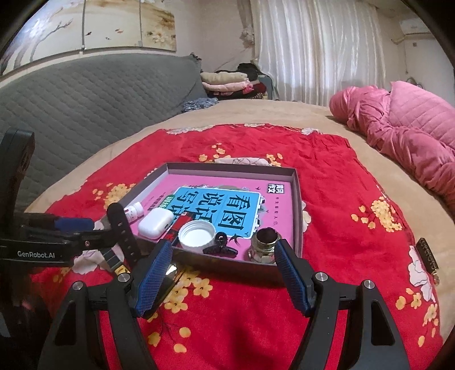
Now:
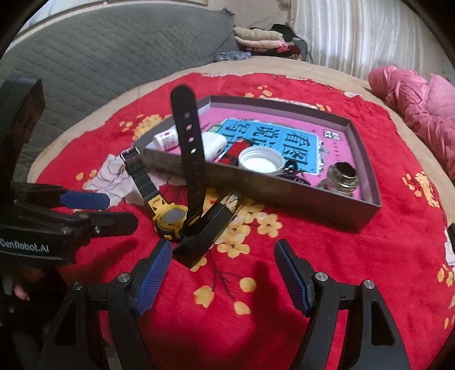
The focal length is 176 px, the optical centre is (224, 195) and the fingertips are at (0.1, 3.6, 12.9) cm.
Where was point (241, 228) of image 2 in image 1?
[181, 290]
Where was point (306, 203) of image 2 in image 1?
[230, 270]
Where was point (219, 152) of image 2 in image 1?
[167, 227]
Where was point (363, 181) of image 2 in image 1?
[296, 236]
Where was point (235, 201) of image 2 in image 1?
[175, 271]
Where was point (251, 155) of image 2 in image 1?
[190, 228]
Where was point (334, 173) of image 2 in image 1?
[256, 242]
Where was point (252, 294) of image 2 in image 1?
[188, 338]
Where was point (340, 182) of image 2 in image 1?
[261, 249]
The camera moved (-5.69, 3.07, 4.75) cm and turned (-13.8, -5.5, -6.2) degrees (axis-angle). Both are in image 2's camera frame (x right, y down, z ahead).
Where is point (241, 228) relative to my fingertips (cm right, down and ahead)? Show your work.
Match in image 1: (181, 290)
Lens distortion: too large to triangulate
Estimated depth ≈ 16.1 cm
Right of the camera = (x - centre x) × depth / focal length = (241 - 224) × 16.1 / 176 = 1.6 cm
Down from the camera = (y - centre y) × depth / focal length = (228 - 195) × 16.1 / 176 = 3.0 cm
From the fingertips = (right, down, depth) - fingertips = (1.6, 3.0, 16.1) - (0.1, 3.6, 12.9) = (1.5, -0.6, 3.2) cm
If I closed now, would that point be between the fingertips? no
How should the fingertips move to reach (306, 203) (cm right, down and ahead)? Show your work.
Match in image 1: (230, 270)
Lens distortion: too large to triangulate
Estimated depth ≈ 15.0 cm
Right of the camera ≈ 7.6 cm
Down from the camera ≈ 0.8 cm
From the fingertips = (right, down, depth) - fingertips = (7.6, 0.8, 15.0) - (0.1, 3.6, 12.9) = (7.5, -2.8, 2.1) cm
If I closed now, would that point be between the fingertips? no
